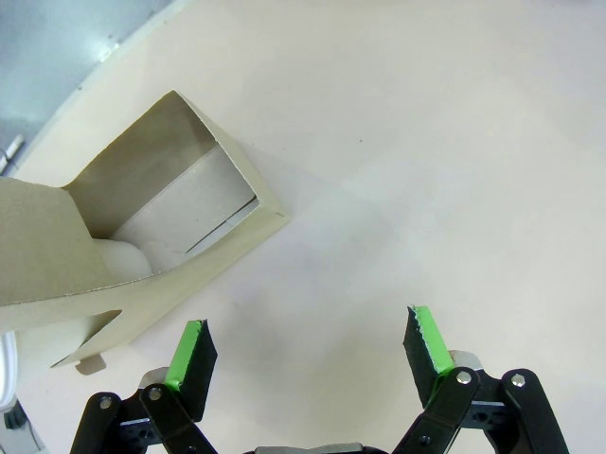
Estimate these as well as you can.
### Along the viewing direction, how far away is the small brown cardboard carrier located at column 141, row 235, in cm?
26.0

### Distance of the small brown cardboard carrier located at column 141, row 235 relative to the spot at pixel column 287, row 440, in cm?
20.0

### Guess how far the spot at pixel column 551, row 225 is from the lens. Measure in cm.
22.0

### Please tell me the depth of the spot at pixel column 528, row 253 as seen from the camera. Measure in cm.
22.1

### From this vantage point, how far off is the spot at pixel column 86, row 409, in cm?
7.8

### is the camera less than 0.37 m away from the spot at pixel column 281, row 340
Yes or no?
Yes.

